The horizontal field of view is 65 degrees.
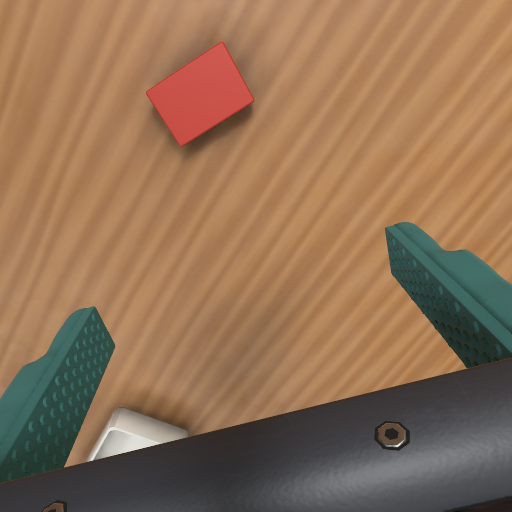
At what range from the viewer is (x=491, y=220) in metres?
0.453

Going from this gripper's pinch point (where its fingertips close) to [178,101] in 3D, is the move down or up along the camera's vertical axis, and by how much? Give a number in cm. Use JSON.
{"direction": "up", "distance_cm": 14.9}

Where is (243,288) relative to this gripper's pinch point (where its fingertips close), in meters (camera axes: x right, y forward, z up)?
(-0.010, 0.320, -0.026)

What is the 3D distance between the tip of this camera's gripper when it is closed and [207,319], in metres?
0.346

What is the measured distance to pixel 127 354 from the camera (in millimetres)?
502

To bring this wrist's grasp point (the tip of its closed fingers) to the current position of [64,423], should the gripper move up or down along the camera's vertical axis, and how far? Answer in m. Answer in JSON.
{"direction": "down", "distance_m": 0.035}

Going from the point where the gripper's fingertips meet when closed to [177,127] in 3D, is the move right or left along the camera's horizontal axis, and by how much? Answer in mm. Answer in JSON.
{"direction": "left", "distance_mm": 66}

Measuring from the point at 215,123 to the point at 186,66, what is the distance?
52mm

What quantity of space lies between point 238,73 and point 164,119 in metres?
0.077

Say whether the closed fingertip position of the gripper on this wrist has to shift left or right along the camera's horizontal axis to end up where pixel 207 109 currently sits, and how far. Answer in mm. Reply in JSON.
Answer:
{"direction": "left", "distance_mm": 39}

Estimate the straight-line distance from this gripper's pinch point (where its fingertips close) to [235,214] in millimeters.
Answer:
288

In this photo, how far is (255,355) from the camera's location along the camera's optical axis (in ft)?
1.685

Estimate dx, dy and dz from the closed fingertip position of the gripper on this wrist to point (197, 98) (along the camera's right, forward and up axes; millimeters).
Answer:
(-47, 200, 151)

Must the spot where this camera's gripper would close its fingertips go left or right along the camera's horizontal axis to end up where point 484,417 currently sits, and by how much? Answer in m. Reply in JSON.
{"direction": "right", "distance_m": 0.035}

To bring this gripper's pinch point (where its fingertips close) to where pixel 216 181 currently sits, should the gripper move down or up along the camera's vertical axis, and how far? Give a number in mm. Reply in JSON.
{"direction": "up", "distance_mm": 90}

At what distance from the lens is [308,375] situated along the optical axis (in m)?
0.532

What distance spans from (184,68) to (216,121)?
0.050 metres

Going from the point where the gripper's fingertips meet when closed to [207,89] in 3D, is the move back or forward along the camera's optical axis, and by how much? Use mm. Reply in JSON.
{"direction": "forward", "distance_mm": 197}

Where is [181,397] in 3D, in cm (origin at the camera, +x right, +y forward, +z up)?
(-10.0, 53.6, -19.0)

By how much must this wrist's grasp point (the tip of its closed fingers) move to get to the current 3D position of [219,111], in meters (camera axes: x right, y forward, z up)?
(-0.028, 0.205, 0.142)
